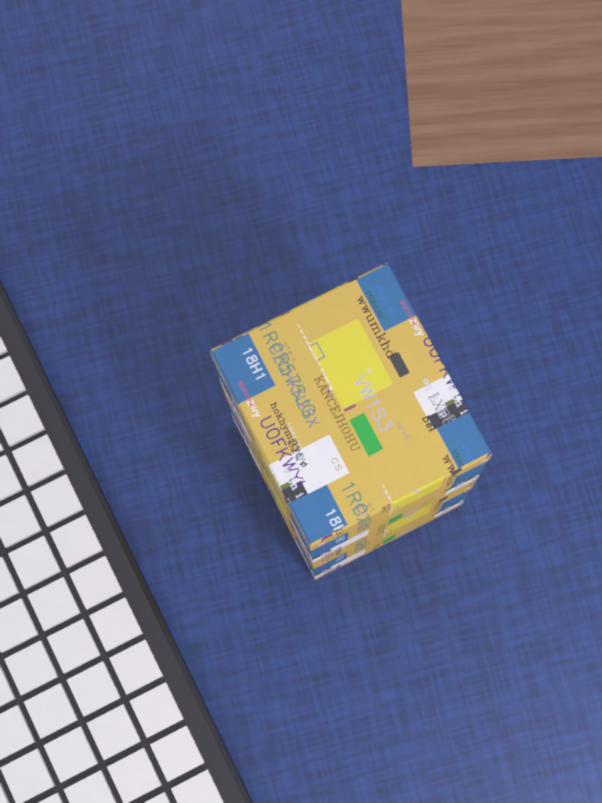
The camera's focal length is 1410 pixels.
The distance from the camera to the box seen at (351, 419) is 0.482 metres.
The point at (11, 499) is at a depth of 0.587 metres.
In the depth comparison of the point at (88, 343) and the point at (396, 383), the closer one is the point at (396, 383).
